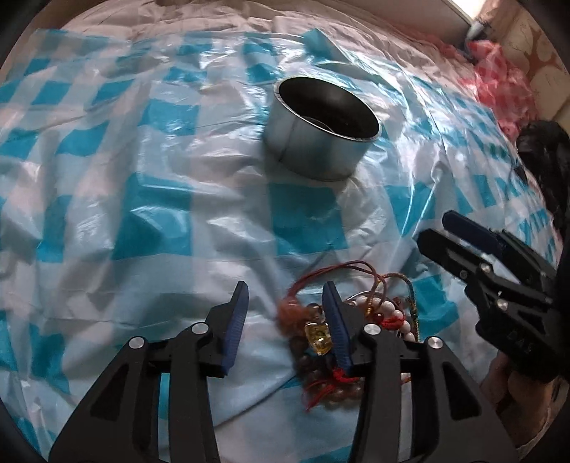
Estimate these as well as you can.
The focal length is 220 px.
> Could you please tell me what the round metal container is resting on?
It is resting on a blue-and-white checked plastic sheet.
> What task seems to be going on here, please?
Picking up beaded jewellery
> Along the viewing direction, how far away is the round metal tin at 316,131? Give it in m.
roughly 0.141 metres
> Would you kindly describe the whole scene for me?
An open, silvery round container stands on a shiny, wrinkled blue-and-white checked sheet. Nearer the camera, a tangle of beads and reddish cord lies between the black fingers of a gripper. Another black gripper reaches in from the right, and some patterned fabric is visible at the back.
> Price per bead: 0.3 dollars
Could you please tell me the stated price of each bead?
0.3 dollars
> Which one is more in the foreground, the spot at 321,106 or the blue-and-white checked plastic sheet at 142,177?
the blue-and-white checked plastic sheet at 142,177
